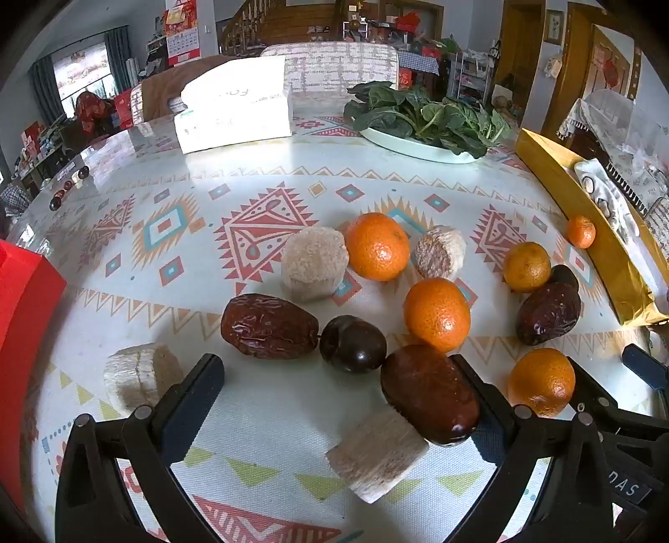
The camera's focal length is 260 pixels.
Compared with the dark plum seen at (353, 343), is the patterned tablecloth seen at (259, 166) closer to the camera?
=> no
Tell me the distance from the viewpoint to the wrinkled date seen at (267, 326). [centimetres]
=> 10.0 centimetres
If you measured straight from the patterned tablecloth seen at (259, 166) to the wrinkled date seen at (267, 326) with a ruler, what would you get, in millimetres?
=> 182 millimetres
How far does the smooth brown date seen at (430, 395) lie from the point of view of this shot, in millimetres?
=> 77 millimetres
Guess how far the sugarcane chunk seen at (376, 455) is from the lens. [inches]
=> 2.9 inches
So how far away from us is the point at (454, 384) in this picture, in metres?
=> 0.077 metres
